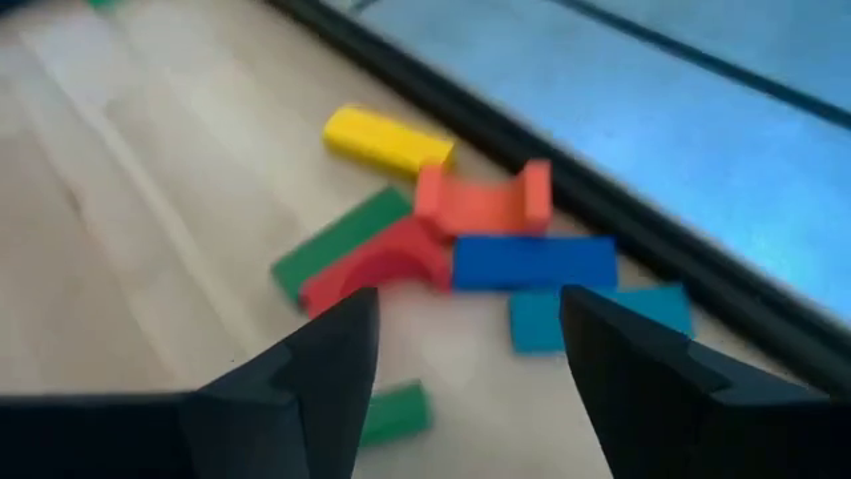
Can you tell whether the yellow bar at 387,140 is broader than 7cm?
no
From this vantage point, how far off is the blue bar at 533,260? Round it.
20cm
How far is the orange arch from where the picture was taken? Round it.
21cm
